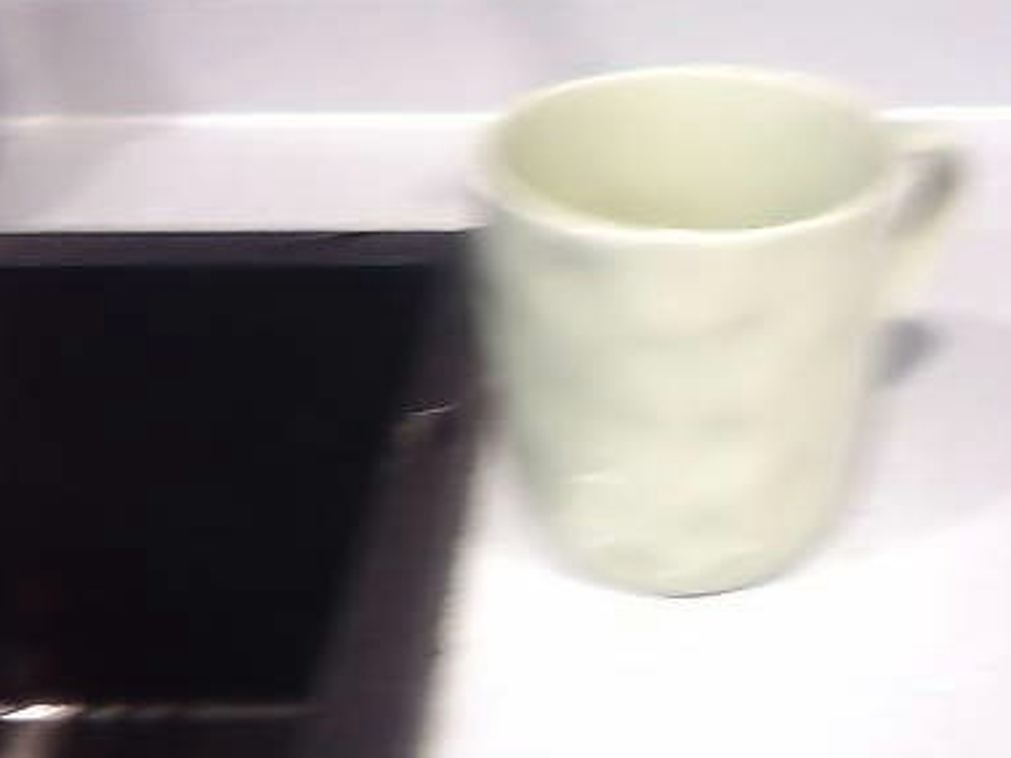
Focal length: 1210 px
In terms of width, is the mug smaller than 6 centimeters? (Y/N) N
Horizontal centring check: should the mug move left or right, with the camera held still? Left
